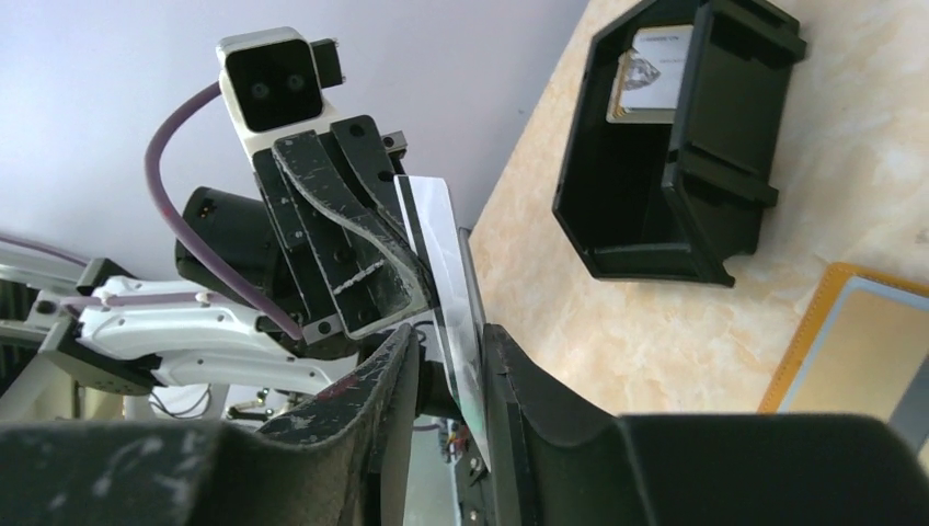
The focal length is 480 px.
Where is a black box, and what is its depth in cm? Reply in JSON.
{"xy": [666, 194], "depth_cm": 24.1}
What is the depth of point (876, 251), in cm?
21.4
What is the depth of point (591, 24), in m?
0.542
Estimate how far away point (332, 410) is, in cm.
8.0
